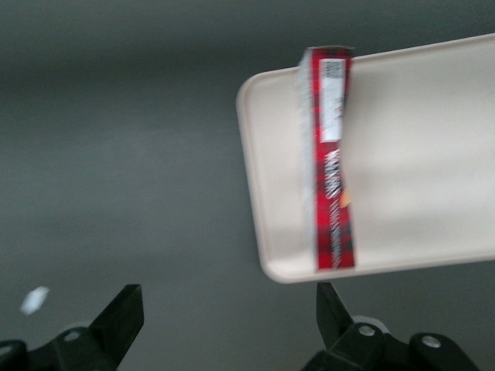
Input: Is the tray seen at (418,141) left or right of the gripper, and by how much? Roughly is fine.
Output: 22 cm to the right.
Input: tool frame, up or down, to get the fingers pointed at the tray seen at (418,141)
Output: Up.
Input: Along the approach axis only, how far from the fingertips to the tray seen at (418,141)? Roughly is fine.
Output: Roughly 22 cm.
